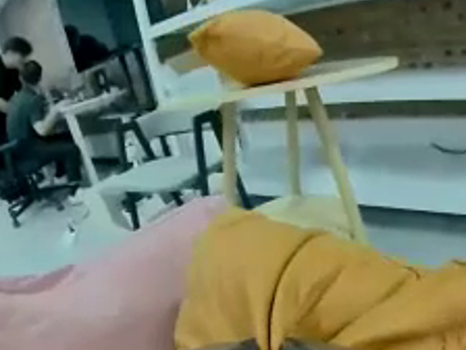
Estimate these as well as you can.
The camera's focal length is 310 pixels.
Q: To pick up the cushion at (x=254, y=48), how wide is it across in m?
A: 0.116 m
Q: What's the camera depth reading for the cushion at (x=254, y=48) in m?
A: 0.451 m
